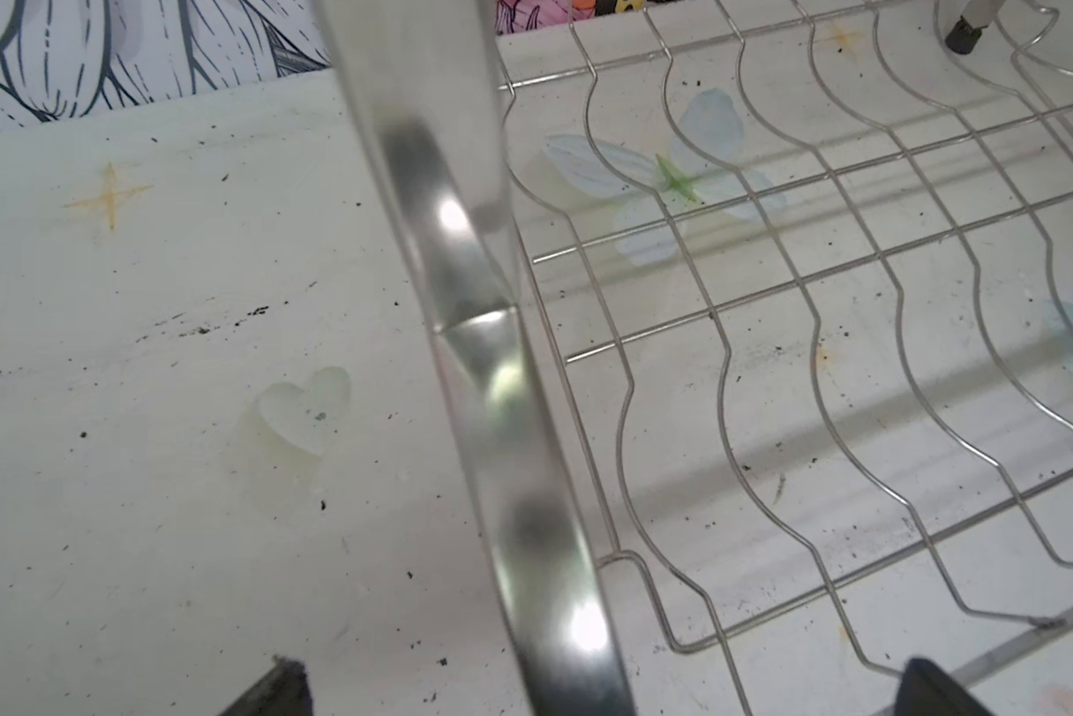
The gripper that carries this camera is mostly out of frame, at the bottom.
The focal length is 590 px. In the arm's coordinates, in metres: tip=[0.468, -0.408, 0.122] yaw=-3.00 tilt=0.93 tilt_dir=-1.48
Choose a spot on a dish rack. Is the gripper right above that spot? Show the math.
Dish rack: at (506, 400)
Spot straight below the gripper: (610, 698)
Error right in the image ≈ -0.016 m
Error up in the image ≈ 0.033 m
Image right, in the arm's axes = (cos(yaw), sin(yaw)) = (cos(-3.00), sin(-3.00)) = (-0.990, -0.141)
Image up, in the arm's axes = (-sin(yaw), cos(yaw)) = (0.141, -0.990)
Move = error right · image right + error up · image up = -0.016 · (-0.990, -0.141) + 0.033 · (0.141, -0.990) = (0.020, -0.030) m
Goal = tip + move = (0.468, -0.408) + (0.020, -0.030) = (0.488, -0.438) m
Distance to move = √(0.020² + (-0.030)²) = 0.036 m
Lined up (within 0.02 m)? 0.036 ≥ 0.02, so no
